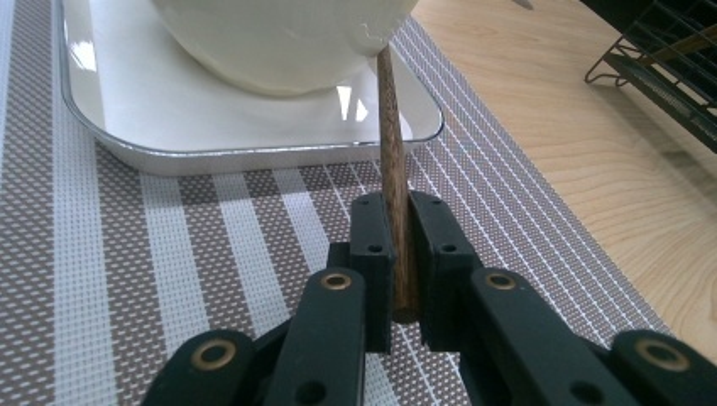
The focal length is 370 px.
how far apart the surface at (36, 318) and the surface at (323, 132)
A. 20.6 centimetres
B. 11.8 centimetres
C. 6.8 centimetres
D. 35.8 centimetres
B. 11.8 centimetres
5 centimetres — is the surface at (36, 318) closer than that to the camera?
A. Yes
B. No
B. No
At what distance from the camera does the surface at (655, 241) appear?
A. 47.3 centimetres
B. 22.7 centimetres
B. 22.7 centimetres
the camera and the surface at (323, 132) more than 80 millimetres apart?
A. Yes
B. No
A. Yes
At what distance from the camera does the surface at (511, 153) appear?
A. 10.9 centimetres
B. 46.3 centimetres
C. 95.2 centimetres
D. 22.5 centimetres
D. 22.5 centimetres
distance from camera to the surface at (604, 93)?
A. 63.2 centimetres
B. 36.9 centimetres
B. 36.9 centimetres
